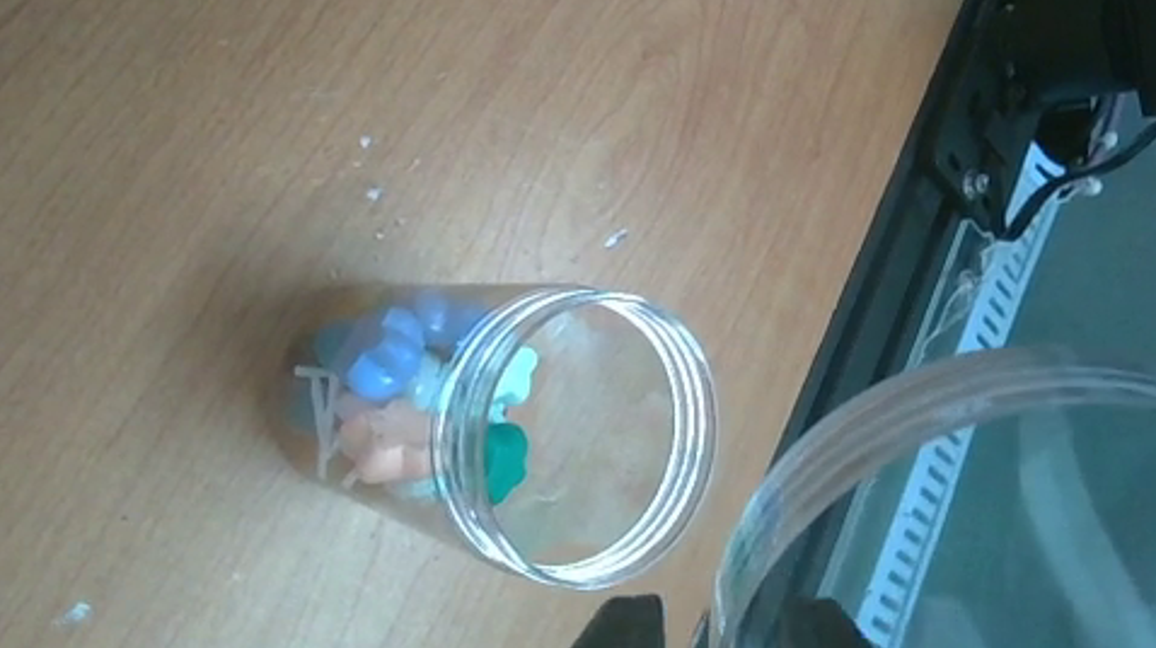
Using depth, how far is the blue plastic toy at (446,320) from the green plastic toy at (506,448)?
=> 1.7 inches.
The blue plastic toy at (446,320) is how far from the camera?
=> 9.1 inches.
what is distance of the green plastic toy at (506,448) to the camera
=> 10.0 inches.
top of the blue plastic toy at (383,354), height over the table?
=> 2.3 inches.
